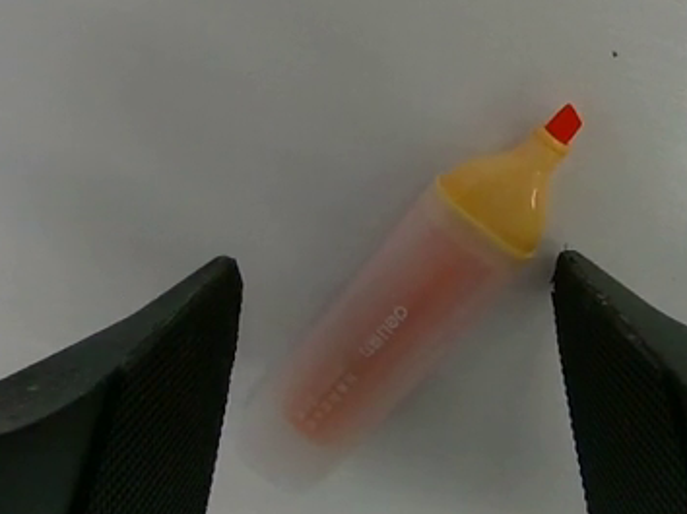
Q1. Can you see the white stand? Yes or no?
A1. No

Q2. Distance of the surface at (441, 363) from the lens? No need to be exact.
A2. Around 17 centimeters

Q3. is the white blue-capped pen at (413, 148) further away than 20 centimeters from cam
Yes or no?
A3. The camera can't see the white blue-capped pen from here.

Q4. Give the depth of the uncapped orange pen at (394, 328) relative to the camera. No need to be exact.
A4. Around 15 centimeters

